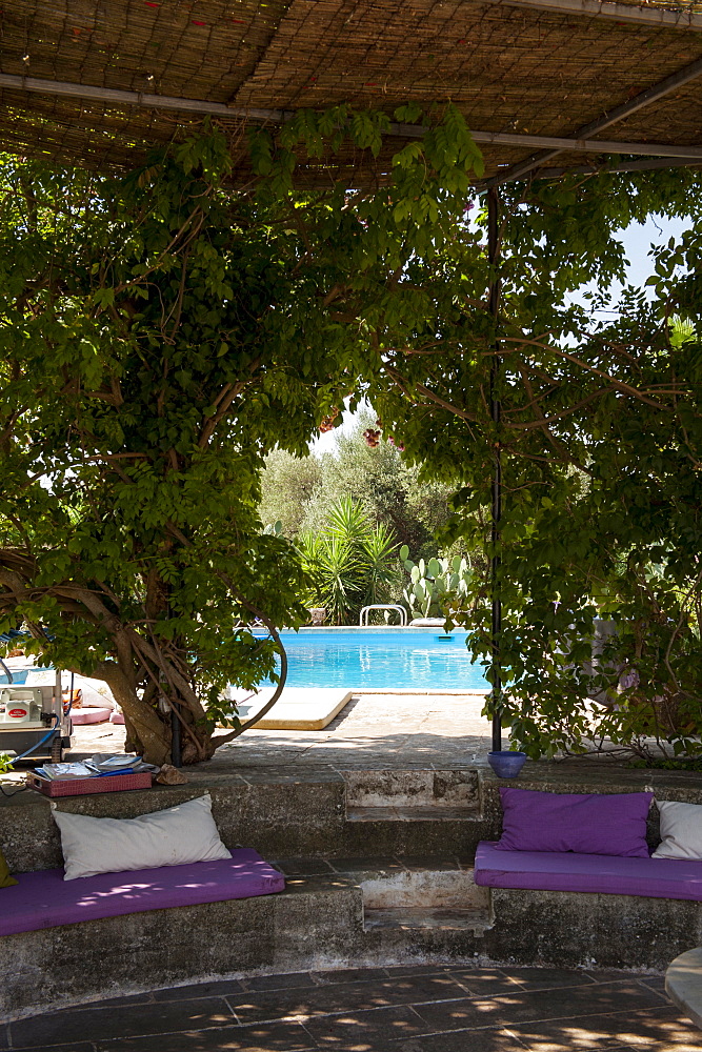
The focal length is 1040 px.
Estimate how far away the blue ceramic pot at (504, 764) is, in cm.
487.9
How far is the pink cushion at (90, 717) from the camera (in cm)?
705.5
